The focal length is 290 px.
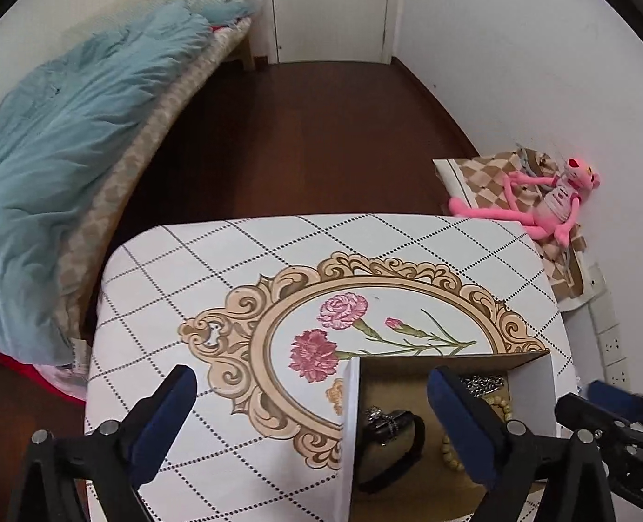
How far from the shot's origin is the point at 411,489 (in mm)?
178

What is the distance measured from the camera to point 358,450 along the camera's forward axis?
200 mm

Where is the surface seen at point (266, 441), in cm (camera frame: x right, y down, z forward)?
(-4.6, 15.3, 20.5)

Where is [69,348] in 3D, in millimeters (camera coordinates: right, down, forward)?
(-351, 113, 267)

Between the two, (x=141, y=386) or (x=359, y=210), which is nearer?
(x=141, y=386)

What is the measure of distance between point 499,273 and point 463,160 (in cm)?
59.5

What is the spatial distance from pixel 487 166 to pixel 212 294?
81.1 centimetres

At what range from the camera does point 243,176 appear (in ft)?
3.380

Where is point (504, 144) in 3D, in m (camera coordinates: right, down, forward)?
(0.686, -0.451, 0.852)

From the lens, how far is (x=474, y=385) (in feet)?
0.730

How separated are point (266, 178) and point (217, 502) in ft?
3.294

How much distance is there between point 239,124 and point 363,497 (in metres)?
1.453

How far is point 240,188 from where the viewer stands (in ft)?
3.264

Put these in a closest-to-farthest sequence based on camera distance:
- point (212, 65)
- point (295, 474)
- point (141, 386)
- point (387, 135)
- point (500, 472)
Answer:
point (500, 472) → point (295, 474) → point (141, 386) → point (212, 65) → point (387, 135)

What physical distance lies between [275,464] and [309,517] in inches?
2.33

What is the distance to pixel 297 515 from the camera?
167mm

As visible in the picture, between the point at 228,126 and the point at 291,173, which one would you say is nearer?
the point at 291,173

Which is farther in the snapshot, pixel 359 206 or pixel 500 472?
pixel 359 206

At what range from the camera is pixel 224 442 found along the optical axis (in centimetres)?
20.1

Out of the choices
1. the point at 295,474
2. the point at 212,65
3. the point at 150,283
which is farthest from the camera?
the point at 212,65

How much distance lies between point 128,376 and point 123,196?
366 mm

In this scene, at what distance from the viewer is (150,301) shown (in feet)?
0.893

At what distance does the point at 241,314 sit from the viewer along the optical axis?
0.268m
